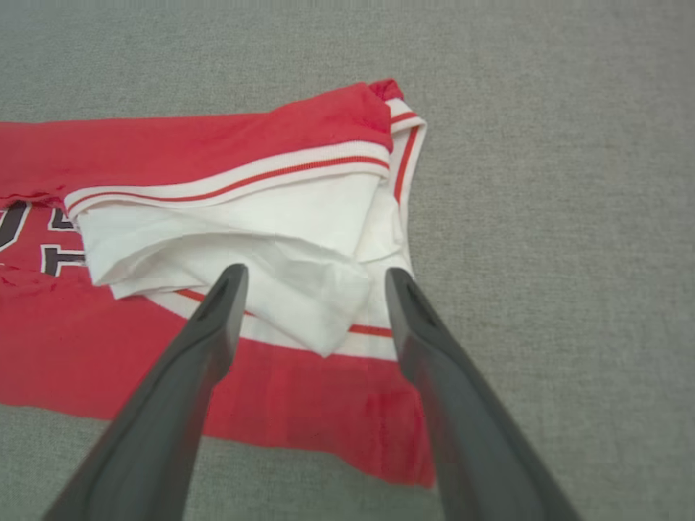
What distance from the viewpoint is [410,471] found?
0.134 metres

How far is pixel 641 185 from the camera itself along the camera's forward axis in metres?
0.176

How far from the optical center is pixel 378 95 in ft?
0.587

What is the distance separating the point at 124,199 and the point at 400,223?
132mm

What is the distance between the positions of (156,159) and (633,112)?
0.823 feet

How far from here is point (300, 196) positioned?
6.26 inches

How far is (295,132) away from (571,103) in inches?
5.79

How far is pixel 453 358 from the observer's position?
3.03 inches

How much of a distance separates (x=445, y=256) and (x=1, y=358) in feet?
0.728

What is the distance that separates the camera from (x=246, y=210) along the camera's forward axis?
0.161 metres

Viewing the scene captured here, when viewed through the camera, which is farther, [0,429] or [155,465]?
[0,429]

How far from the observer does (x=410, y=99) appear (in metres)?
0.196

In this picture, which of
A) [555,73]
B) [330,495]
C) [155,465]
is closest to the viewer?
[155,465]

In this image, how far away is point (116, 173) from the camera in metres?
0.175

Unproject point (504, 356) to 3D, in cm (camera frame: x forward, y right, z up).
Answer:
(15.5, 6.6, -4.0)

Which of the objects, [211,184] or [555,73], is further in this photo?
[555,73]

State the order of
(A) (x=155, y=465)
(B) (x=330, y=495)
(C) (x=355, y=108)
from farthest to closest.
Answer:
(C) (x=355, y=108) > (B) (x=330, y=495) > (A) (x=155, y=465)

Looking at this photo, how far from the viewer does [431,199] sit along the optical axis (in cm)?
17.6

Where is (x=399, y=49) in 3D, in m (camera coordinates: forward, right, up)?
(0.211, 0.031, 0.126)

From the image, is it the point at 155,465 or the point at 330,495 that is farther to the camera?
the point at 330,495

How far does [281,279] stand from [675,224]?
18.1 cm

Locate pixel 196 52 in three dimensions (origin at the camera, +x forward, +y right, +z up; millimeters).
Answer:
(220, -98, 136)

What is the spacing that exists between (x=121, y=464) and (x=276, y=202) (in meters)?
0.122
